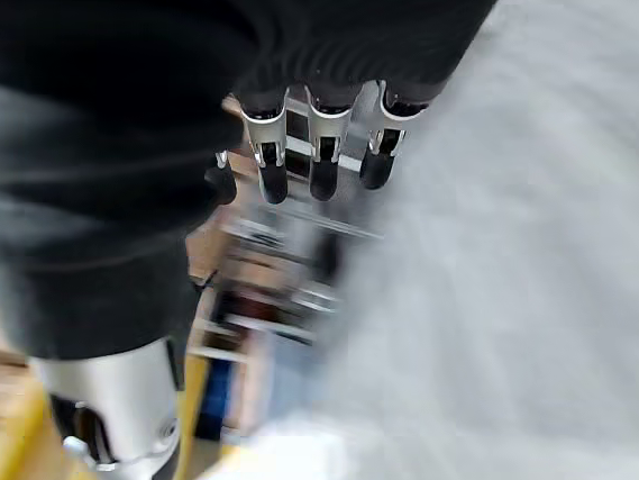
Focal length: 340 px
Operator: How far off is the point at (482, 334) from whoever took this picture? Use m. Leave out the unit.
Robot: 0.811
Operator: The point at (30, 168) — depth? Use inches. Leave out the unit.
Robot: 1.8
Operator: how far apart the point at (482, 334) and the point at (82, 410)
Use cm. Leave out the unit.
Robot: 83.5
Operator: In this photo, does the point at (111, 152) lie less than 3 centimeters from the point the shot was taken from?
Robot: nope
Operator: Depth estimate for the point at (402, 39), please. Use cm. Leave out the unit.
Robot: 5.7
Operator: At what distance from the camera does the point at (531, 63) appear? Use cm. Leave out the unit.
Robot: 88.6
